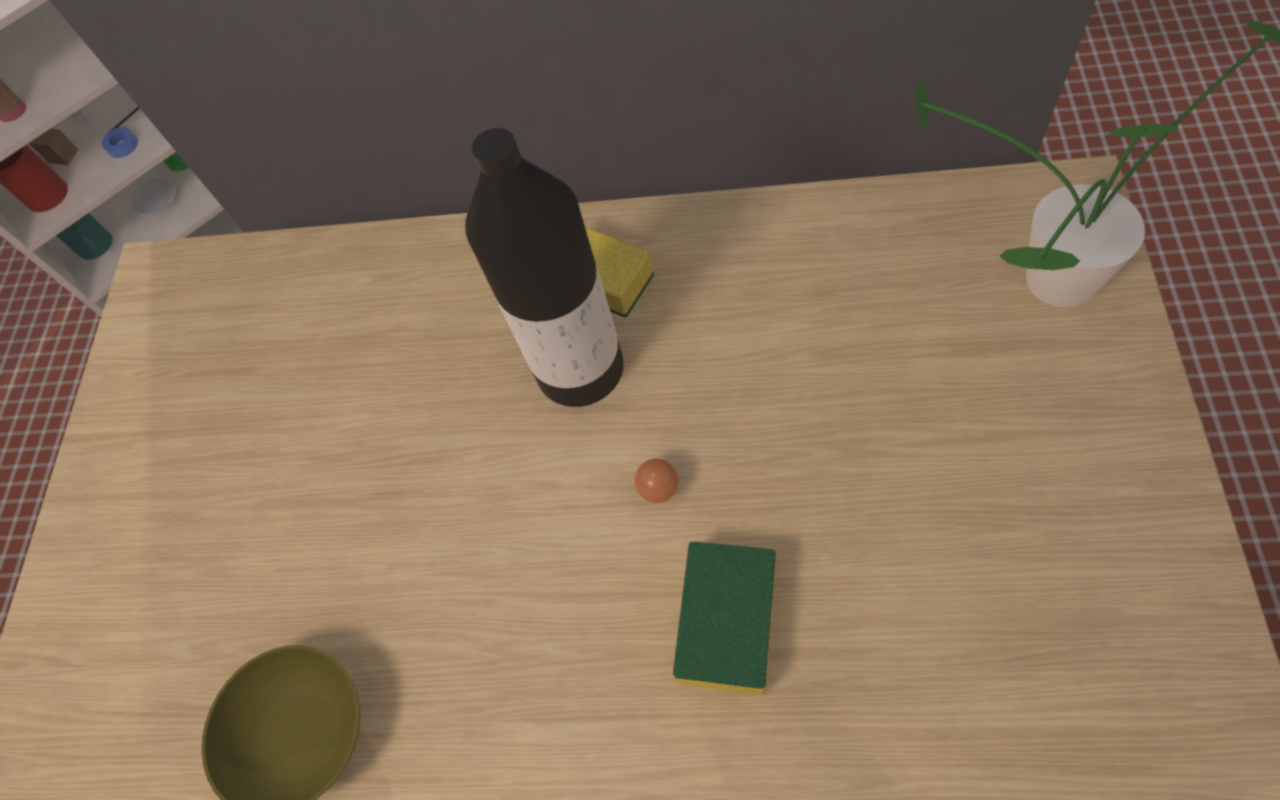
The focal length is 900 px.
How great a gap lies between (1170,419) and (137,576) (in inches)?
37.18

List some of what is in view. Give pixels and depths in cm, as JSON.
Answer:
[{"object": "sponge", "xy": [725, 618], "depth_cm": 71.9}, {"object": "bottle", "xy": [543, 273], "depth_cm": 67.3}]

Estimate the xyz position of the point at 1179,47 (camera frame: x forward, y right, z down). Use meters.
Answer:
(1.980, 1.184, -0.774)

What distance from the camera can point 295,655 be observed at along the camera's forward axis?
0.76 meters

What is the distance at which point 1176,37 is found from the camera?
1994 millimetres

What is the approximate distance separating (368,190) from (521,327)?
1.984 feet

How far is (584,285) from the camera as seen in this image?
2.358ft

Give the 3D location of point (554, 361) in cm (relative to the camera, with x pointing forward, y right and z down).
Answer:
(78.6, -7.4, -3.4)

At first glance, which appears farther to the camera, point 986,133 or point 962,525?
point 986,133

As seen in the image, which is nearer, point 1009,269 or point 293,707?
point 293,707

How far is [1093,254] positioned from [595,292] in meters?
0.43

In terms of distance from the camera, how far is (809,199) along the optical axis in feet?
3.09

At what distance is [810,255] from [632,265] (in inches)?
7.15

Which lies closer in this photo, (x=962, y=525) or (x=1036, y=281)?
(x=962, y=525)

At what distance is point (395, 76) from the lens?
1056mm

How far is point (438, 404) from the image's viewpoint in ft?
2.91

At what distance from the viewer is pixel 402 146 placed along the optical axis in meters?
1.16

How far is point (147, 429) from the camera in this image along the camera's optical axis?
3.006 feet
